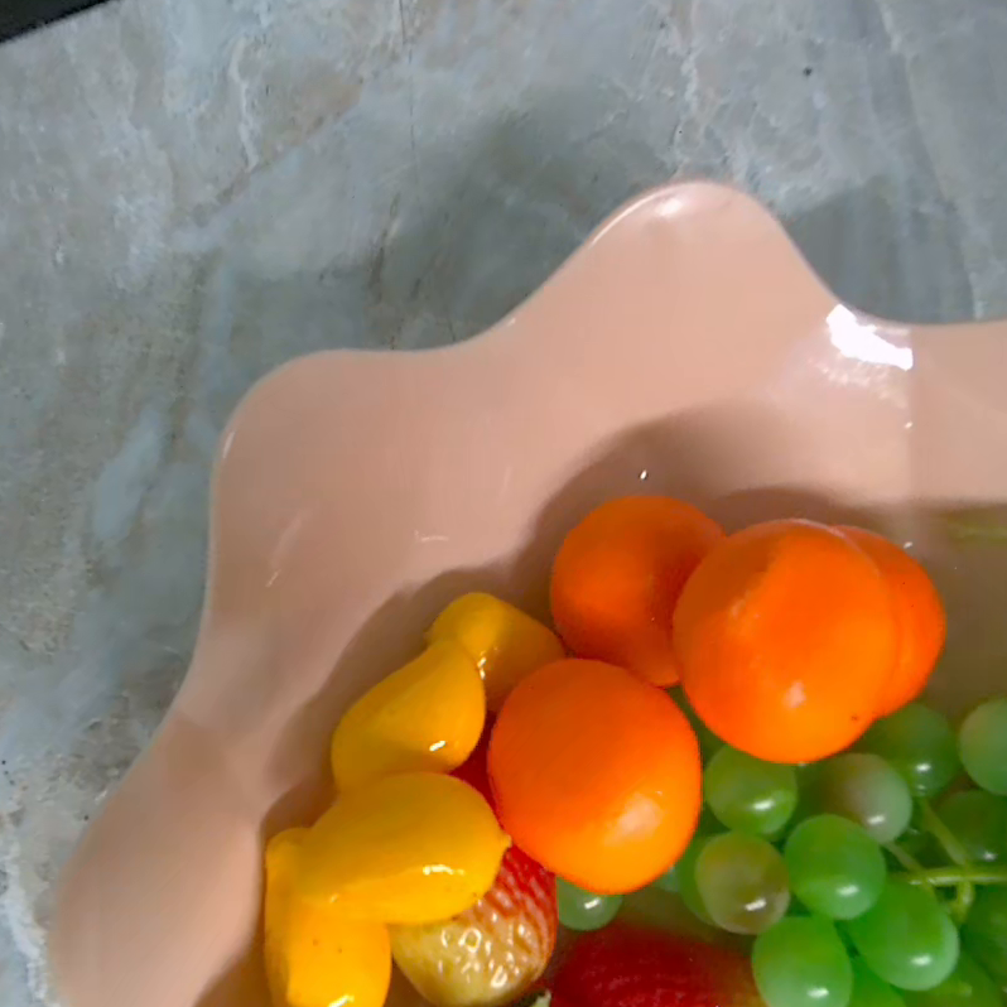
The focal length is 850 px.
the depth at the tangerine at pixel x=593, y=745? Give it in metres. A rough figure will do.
0.16 m.
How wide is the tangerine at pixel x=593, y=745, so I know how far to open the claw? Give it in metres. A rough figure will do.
Best guess: 0.04 m.
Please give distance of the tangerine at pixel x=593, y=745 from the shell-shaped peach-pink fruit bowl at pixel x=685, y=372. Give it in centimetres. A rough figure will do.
My estimate is 8 cm.
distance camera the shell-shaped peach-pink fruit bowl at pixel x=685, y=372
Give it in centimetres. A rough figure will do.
Looks like 19 cm.
